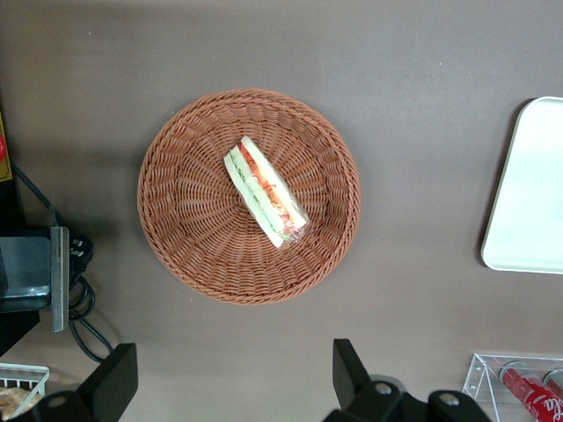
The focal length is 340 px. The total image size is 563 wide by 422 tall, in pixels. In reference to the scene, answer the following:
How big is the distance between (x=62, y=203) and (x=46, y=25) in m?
0.233

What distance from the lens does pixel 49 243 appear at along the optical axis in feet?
1.478

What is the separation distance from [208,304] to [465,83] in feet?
1.651

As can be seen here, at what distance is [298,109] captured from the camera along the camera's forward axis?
41.6 cm

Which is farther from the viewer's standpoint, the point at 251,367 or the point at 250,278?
the point at 251,367

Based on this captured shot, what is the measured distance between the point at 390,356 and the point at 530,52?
512 millimetres

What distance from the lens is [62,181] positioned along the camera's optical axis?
0.485 metres

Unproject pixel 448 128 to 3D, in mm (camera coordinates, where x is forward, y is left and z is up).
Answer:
(487, -236, 125)

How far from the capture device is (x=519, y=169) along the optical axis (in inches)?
19.95

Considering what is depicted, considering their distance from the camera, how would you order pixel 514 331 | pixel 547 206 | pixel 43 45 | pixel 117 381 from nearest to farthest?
pixel 117 381 < pixel 43 45 < pixel 547 206 < pixel 514 331

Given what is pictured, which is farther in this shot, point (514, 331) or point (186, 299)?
point (514, 331)

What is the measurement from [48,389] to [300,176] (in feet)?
1.859

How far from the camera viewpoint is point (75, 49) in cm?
43.7

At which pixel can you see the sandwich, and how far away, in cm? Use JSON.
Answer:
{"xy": [264, 191], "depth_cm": 40.2}

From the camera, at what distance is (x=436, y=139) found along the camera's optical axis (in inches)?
19.31

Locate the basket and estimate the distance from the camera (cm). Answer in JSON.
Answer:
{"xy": [185, 228], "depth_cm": 49.8}

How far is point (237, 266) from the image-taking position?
52.0 centimetres

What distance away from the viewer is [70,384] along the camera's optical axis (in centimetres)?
58.6

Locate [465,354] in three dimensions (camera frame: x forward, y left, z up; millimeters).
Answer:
(604, -324, -248)
